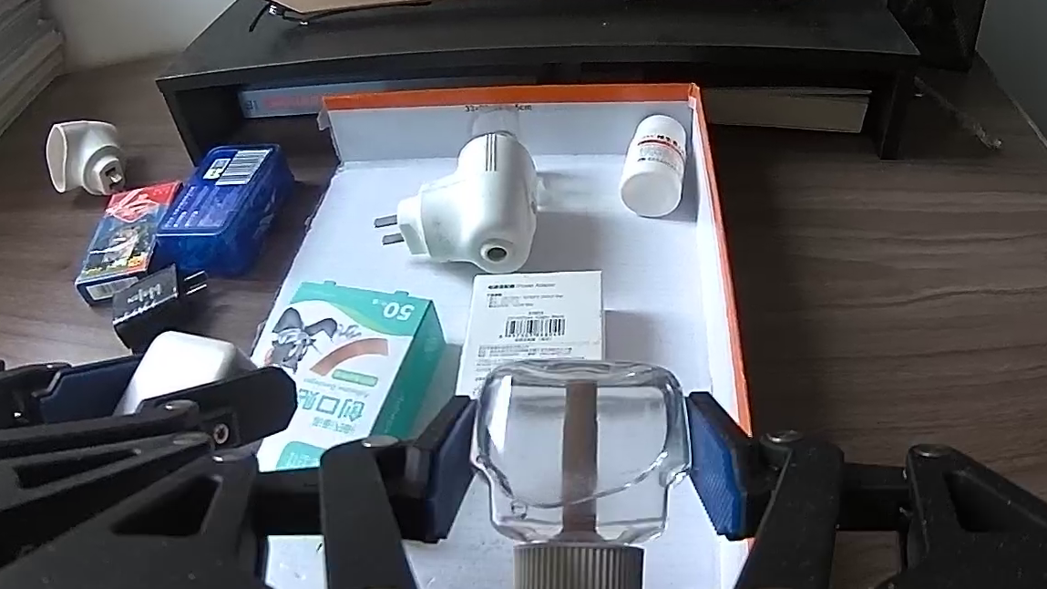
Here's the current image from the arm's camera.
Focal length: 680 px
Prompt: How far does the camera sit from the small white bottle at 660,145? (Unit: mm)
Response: 360 mm.

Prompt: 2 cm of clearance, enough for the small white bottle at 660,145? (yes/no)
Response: No.

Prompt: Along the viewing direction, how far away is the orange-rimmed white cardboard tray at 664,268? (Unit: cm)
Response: 33.9 cm.

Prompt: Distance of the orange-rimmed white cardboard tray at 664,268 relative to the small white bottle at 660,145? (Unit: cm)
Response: 6.9 cm.

